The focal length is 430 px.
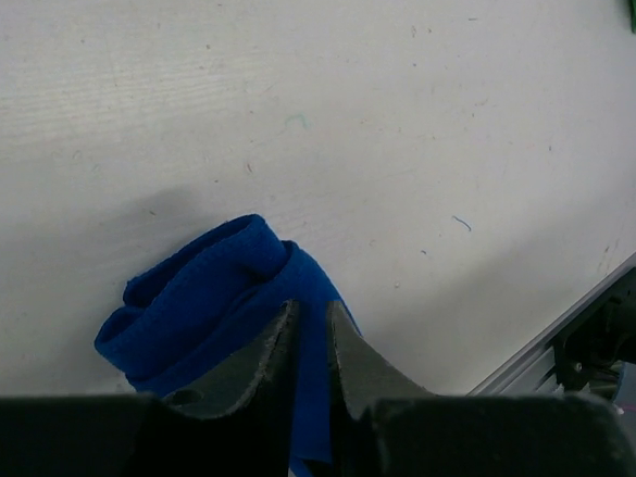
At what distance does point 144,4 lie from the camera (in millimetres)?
176

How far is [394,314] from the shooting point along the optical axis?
273 millimetres

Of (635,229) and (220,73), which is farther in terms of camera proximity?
(635,229)

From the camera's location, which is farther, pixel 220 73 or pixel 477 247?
pixel 477 247

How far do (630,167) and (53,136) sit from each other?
55.1 cm

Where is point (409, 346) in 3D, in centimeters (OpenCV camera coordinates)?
(6.2, 7.2, 28.4)

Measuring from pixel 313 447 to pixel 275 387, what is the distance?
9.4 centimetres

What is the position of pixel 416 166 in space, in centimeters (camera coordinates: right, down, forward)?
(6.4, -4.7, 27.2)

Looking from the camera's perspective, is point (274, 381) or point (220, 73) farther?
point (220, 73)

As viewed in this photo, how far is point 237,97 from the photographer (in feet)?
0.662

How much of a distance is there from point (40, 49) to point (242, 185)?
93 millimetres

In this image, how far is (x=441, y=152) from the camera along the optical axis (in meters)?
0.285

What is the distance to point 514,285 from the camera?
35.1cm

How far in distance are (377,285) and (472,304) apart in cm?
10.2

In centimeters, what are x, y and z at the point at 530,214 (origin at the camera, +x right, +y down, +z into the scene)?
(18.2, -2.1, 35.4)

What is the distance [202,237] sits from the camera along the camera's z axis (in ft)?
0.582

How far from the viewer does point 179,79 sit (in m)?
0.186

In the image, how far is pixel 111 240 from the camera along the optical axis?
17.8 centimetres

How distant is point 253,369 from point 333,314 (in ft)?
0.136

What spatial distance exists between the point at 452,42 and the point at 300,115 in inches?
5.37

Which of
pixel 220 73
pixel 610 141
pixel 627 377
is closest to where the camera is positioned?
pixel 220 73

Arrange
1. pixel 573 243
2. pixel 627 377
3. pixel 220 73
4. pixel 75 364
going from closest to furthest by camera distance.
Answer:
pixel 75 364, pixel 220 73, pixel 573 243, pixel 627 377

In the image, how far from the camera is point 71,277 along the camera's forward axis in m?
0.171
